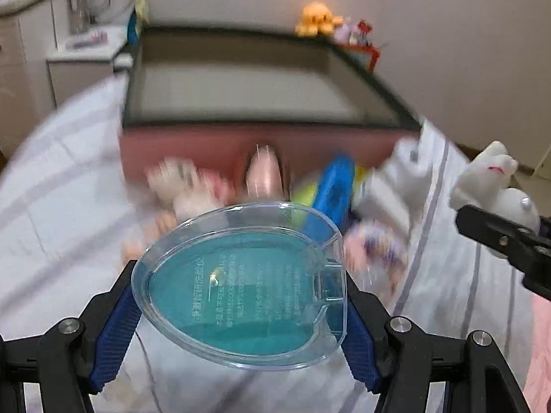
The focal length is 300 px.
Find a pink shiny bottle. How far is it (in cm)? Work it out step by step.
Pixel: (264, 172)
Endpoints: (246, 173), (280, 172)
Span in pixels = sqrt((280 - 246)^2 + (173 - 172)^2) = 34 px
True span ≈ 2.5 cm
Distance from the camera = focal length * true span / span in pixels = 300 * 2.5 / 34 = 22.1 cm
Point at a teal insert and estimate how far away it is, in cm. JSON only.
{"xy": [243, 285], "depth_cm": 10.0}
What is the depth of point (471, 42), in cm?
123.1
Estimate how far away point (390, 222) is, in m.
0.212
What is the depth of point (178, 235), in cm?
11.6
